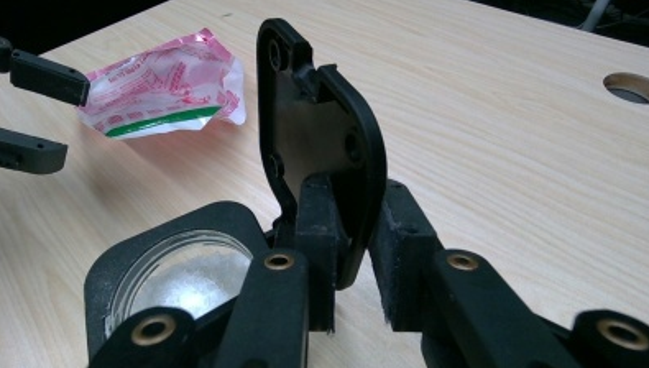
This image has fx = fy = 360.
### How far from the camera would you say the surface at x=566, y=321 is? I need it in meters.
0.203

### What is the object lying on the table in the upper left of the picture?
A pink and white plastic packet

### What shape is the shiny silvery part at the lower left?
It is round.

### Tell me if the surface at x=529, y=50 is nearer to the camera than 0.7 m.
yes

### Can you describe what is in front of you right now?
I'm looking at a light wood-grain table, with my black gripper fingers around an upright black panel. Beside it is a black piece with a shiny round silvery area, and a pink and white plastic packet lies farther back. Parts of another black gripper or arm show at the left edge.

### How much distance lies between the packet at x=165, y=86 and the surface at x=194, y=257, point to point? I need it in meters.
0.215

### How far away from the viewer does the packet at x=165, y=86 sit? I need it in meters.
0.312

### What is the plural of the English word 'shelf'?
The plural of 'shelf' is 'shelves'.

